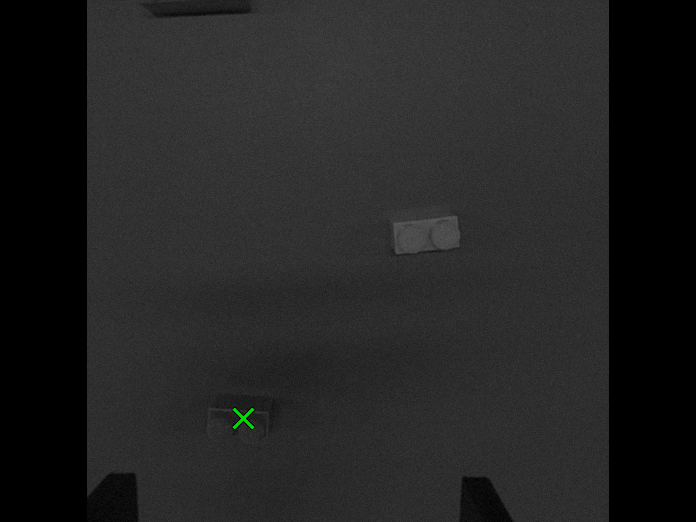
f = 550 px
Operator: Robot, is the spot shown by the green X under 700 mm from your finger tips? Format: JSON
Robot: {"estimate": true}
